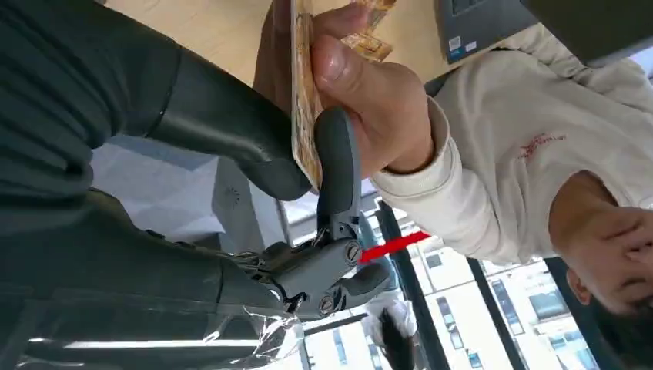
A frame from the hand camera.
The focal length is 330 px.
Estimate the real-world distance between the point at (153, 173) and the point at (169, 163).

0.15 m.

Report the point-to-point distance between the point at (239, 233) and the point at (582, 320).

3.43 m.

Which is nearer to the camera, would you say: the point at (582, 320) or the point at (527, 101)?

The point at (527, 101).

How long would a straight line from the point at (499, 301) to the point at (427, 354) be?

0.94 m.

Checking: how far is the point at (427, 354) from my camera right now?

3.55 m.

